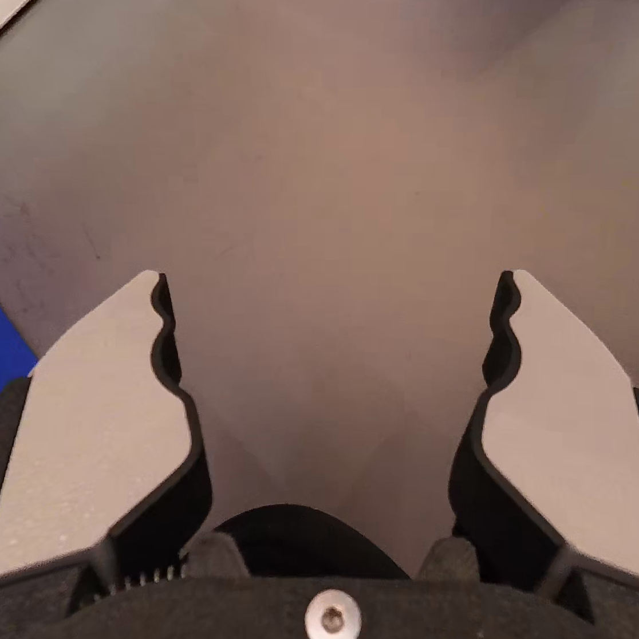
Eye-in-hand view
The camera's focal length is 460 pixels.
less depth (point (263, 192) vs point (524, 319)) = point (524, 319)
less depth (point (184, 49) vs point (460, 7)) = point (460, 7)
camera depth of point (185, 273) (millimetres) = 212
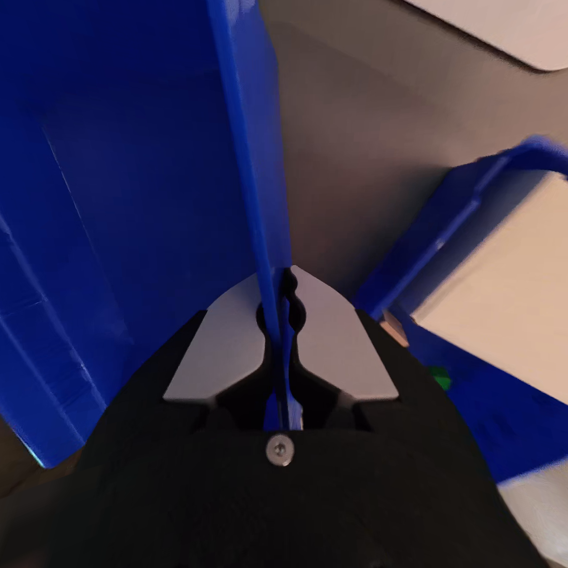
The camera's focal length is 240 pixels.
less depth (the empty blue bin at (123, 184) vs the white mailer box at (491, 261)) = white mailer box
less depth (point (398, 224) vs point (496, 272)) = point (496, 272)
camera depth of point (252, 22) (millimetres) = 79
